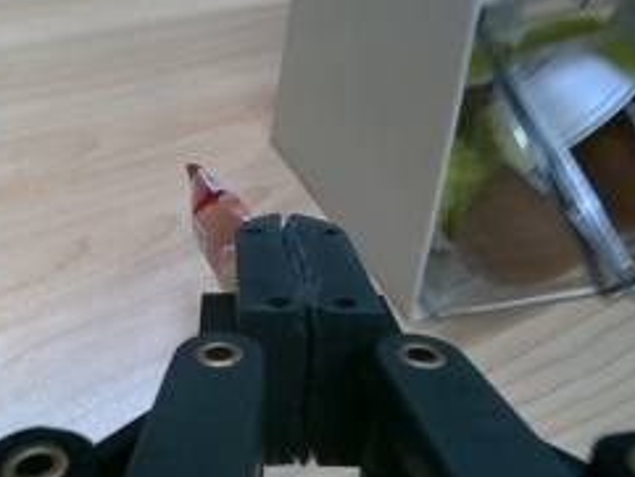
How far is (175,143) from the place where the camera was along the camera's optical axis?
293 millimetres

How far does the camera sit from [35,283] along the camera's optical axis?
0.738 ft

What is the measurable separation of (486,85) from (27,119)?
0.224 metres

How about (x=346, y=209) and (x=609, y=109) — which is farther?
(x=346, y=209)

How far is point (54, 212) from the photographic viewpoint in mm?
250

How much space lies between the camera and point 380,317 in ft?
0.266

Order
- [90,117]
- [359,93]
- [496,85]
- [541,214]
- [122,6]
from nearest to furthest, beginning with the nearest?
[496,85], [541,214], [359,93], [90,117], [122,6]

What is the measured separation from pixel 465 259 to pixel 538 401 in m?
0.064

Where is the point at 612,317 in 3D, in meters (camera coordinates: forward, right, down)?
(0.276, 0.129, 0.035)

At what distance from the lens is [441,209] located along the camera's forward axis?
0.232 metres

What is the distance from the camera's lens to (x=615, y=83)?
8.75 inches

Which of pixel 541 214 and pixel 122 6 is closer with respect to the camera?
pixel 541 214

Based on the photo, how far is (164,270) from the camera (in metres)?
0.243

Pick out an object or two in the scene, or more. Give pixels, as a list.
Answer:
- small red packet (212, 198)

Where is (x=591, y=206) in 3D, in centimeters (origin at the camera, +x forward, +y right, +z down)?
(17.2, 7.5, -0.9)

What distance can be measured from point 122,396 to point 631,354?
0.212 metres

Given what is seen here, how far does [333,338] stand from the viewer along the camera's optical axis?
80mm

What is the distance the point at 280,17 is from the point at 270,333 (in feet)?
1.148
